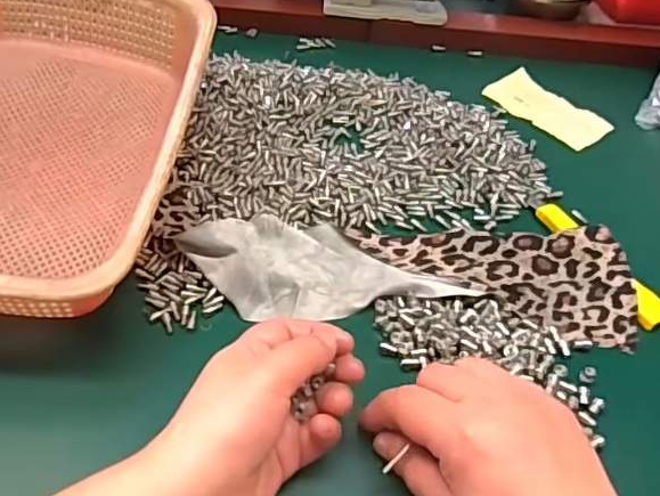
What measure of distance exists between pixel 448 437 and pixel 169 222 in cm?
23.8

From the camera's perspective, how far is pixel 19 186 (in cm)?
43.0

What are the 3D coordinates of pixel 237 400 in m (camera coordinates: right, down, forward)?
(-0.041, 0.066, 0.283)

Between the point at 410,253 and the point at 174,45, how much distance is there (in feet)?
0.826

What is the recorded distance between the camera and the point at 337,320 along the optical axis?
1.352ft

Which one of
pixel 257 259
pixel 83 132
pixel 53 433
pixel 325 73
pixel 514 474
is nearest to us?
pixel 514 474

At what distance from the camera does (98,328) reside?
390 millimetres

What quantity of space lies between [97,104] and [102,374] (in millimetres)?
225

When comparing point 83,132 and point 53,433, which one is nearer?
point 53,433

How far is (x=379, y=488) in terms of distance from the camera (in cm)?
34.2

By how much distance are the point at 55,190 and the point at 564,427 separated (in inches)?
13.69

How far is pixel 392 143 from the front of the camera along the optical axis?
0.534 m

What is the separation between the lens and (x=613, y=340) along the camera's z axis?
1.401ft

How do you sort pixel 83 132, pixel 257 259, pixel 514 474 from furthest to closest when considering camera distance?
pixel 83 132, pixel 257 259, pixel 514 474

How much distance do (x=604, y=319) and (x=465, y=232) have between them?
0.104 meters

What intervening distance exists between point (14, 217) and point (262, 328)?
196 mm

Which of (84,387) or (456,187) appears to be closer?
(84,387)

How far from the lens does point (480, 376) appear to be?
1.080ft

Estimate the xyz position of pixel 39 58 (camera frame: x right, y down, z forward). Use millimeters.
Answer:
(-239, -156, 498)

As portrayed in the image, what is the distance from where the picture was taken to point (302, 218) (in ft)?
1.515

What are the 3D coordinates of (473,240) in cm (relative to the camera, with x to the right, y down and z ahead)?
(10.0, -0.7, 46.3)

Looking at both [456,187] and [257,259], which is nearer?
[257,259]

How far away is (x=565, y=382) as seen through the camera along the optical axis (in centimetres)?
39.6
